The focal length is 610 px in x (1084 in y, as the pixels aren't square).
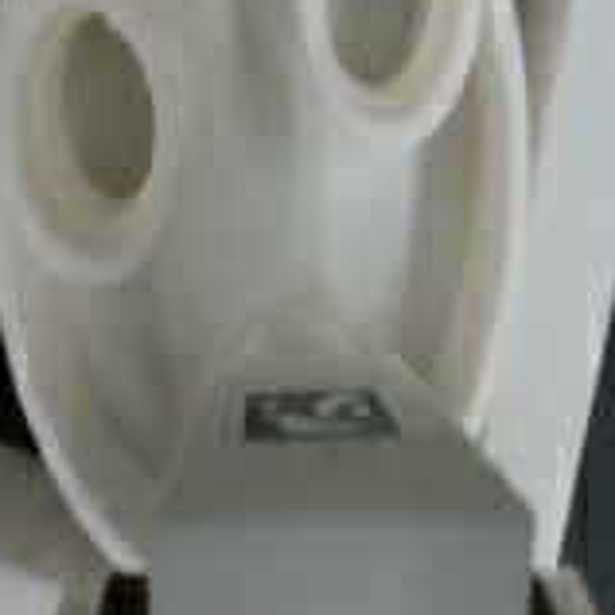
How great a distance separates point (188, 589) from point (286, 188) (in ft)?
0.27

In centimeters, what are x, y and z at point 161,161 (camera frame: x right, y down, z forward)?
(-2.8, -1.6, 11.7)

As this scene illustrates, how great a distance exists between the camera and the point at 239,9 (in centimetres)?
12.9

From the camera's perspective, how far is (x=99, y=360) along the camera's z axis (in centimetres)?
13.5

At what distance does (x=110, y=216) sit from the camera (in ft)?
0.41

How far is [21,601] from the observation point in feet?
0.40

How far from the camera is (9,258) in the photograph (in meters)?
0.11

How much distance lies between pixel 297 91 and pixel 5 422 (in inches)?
3.26

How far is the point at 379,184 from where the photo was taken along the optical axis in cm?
13.7

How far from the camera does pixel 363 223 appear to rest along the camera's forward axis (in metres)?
0.14

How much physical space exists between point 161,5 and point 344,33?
3.9 centimetres

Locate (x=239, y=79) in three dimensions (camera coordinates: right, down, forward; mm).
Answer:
(-15, -28, 132)

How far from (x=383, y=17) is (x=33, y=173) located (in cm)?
7.4

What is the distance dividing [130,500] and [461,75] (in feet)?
0.28

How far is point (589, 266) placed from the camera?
122 mm

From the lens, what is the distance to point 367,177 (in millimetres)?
136

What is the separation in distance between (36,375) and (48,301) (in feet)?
0.03

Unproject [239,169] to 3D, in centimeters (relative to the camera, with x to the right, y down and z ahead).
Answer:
(-1.5, -1.7, 13.5)
